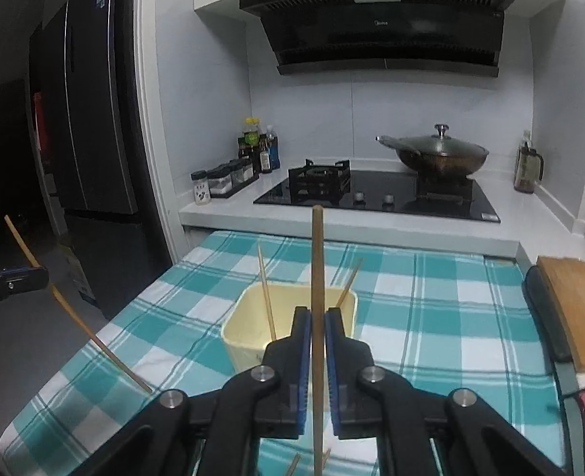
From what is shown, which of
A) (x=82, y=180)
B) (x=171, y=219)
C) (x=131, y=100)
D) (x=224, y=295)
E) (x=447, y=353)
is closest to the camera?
(x=447, y=353)

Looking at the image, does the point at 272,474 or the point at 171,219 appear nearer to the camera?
the point at 272,474

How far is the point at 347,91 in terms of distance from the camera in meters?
1.134

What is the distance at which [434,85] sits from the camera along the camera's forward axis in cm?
98.0

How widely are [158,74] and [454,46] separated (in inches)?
40.04

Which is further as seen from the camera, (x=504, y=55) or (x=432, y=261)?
(x=504, y=55)

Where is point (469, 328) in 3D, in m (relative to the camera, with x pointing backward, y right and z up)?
(-0.450, 0.318, -0.167)

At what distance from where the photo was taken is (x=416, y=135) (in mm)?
1106

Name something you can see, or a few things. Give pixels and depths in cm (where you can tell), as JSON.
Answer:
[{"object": "black range hood", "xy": [383, 24], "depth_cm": 80.6}, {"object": "lidded wok", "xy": [436, 154], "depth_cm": 74.7}, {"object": "black gas hob", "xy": [378, 192]}, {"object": "cream rectangular container", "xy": [244, 337]}, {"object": "lighter wooden chopstick", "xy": [317, 289]}, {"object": "teal-and-white checked tablecloth", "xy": [441, 313], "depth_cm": 50.0}]

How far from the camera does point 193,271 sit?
73.0 cm

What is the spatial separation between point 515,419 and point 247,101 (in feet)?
4.783

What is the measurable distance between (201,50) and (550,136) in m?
1.332

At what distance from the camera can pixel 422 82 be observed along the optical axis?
0.992 meters

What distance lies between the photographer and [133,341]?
508 mm

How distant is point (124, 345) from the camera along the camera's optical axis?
49.6cm

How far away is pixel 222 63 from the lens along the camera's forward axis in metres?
1.060

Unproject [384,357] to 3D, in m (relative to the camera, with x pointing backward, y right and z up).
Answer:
(-0.435, 0.146, -0.194)

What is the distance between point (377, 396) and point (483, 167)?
51.07 inches
